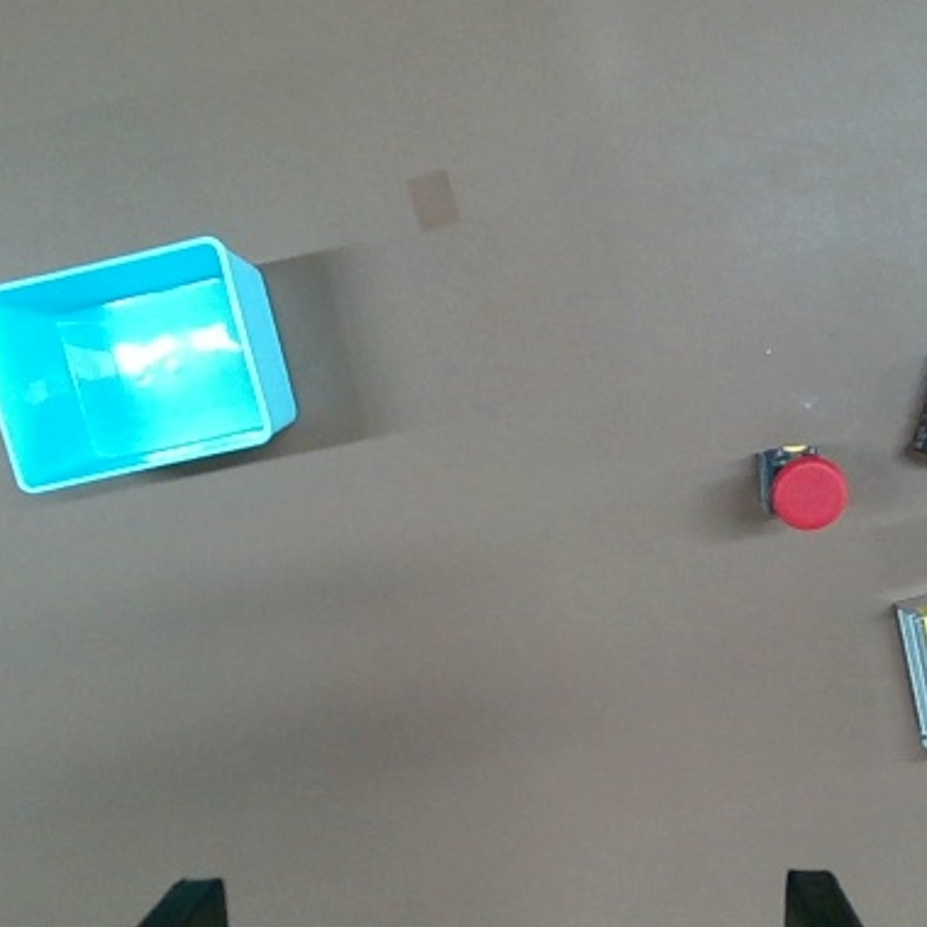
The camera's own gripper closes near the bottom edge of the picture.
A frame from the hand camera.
gripper advance to level with the red button at x=803, y=489 = 33.3 centimeters.
the red button at x=803, y=489 side relative to gripper (left/right) = Right.
